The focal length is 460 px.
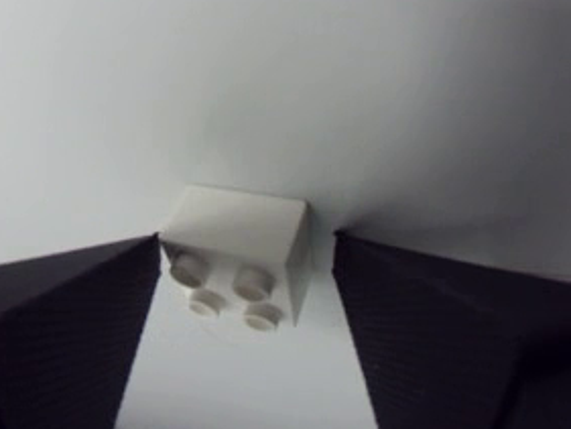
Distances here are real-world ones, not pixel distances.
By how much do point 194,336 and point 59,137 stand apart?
10.6 centimetres

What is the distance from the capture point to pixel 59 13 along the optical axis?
8.1cm

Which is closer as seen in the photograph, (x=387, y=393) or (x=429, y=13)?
(x=429, y=13)

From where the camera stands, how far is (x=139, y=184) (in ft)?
0.381

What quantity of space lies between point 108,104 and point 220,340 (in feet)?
0.374

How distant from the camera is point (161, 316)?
0.180 metres

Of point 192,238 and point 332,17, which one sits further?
point 192,238

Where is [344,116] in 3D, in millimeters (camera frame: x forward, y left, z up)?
(83, -11, 18)

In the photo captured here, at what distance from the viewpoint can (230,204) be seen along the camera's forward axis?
113 millimetres

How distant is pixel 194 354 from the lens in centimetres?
20.5

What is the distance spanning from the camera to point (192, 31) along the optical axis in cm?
7.7

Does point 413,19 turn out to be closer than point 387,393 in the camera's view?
Yes

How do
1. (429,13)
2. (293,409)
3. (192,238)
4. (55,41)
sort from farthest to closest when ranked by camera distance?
(293,409) → (192,238) → (55,41) → (429,13)

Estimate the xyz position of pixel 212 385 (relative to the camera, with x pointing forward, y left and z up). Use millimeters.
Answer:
(237, 37, -94)

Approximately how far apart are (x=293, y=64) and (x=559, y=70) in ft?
0.154

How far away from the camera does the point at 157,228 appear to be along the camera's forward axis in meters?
0.130

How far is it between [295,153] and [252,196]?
2.0 centimetres

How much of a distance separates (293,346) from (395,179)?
3.74 inches

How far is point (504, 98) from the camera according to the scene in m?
0.072

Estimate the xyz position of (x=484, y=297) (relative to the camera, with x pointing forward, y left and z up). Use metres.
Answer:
(0.068, -0.031, -0.014)

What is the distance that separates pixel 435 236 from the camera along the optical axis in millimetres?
102

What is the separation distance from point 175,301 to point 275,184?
0.272 feet

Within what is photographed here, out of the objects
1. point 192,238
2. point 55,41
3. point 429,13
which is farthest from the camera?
point 192,238
